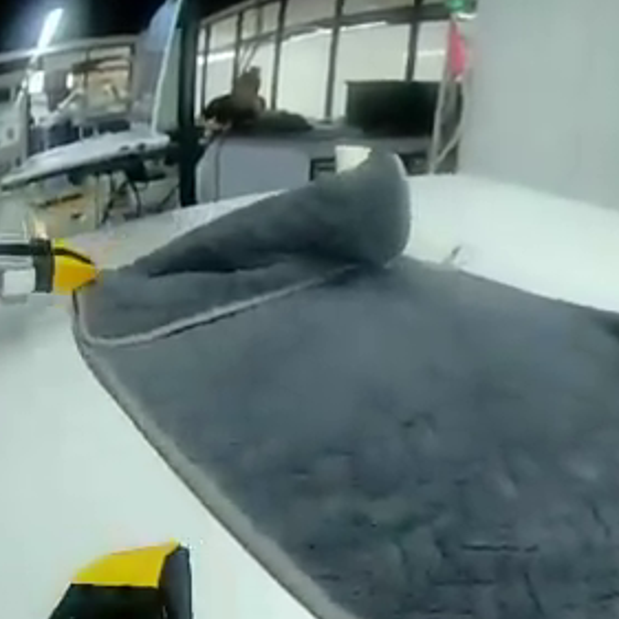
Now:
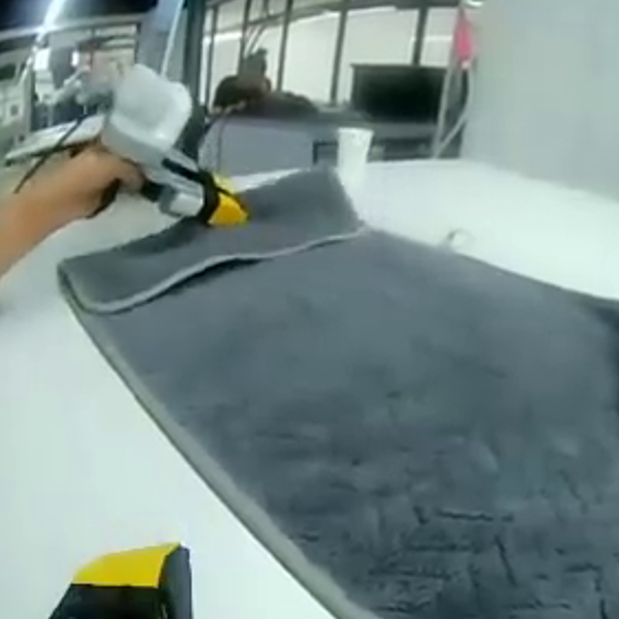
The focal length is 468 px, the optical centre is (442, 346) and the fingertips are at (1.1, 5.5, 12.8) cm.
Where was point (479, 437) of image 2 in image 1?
[497, 464]
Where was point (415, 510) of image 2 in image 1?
[437, 544]
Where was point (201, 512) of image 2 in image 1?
[217, 552]
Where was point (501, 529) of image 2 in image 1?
[525, 560]
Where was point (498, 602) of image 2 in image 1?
out of view
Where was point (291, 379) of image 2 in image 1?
[305, 412]
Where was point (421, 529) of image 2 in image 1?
[445, 564]
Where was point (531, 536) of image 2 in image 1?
[556, 565]
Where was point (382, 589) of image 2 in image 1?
out of view
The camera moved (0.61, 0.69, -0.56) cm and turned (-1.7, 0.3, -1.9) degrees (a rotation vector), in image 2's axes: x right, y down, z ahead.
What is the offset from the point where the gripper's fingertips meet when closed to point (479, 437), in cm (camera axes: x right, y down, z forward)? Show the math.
In image 1: (497, 464)
Lens distortion: too large to triangulate
Depth: about 23.6 cm
Right of the camera = (x - centre x) * depth / focal length = (479 - 442) * 23.6 / 468 = 1.9 cm
Down from the camera = (y - centre y) * depth / focal length = (437 - 346) * 23.6 / 468 = 4.6 cm
Offset = (right, down, depth) - fingertips = (1.9, 4.6, 23.6) - (1.1, 5.5, 12.8) = (0.8, -0.9, 10.8) cm
Is that point where the fingertips would close? no
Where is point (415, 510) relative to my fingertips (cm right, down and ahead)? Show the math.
In image 1: (437, 544)
Lens distortion: too large to triangulate
Depth: about 18.9 cm
Right of the camera: about -1.1 cm
Down from the camera: about 7.0 cm
Offset = (right, down, depth) - fingertips = (-1.1, 7.0, 18.9) - (1.1, 5.5, 12.8) = (-2.2, 1.5, 6.1) cm
Is that point where the fingertips would close? no
